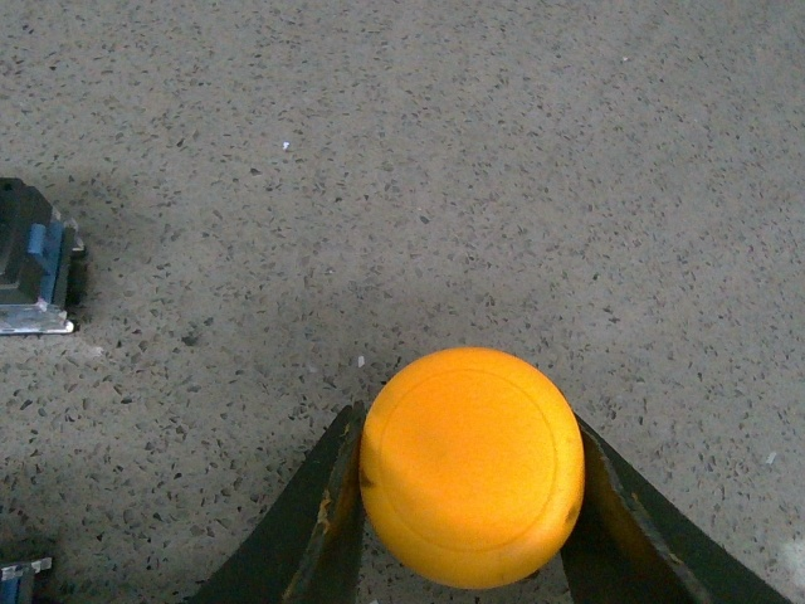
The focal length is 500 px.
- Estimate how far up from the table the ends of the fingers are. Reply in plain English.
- I'd estimate 5.3 cm.
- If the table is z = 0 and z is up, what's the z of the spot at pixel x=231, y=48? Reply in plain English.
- Its height is 0.0 cm.
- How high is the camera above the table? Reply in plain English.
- The camera is at 15.1 cm.
